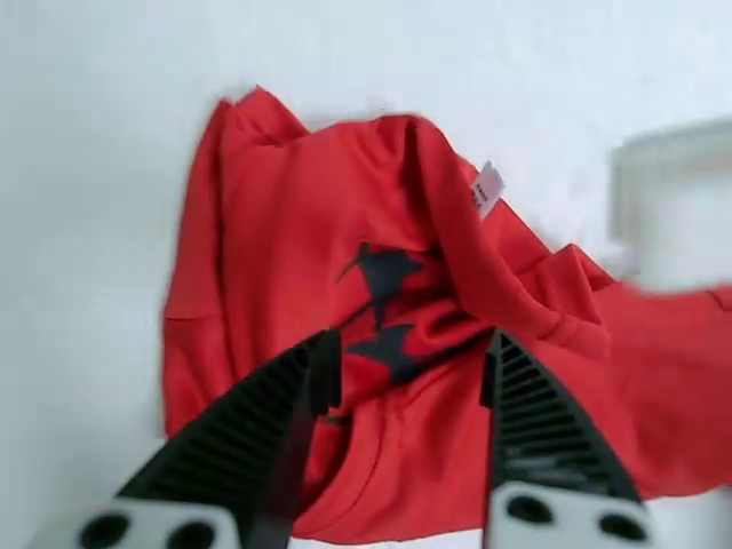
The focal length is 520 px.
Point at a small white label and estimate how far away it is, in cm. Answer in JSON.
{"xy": [488, 185], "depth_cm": 21.7}
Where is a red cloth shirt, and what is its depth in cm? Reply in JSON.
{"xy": [347, 225], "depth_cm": 22.1}
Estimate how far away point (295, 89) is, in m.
0.230
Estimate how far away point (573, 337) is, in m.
0.222
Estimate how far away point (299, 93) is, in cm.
23.0
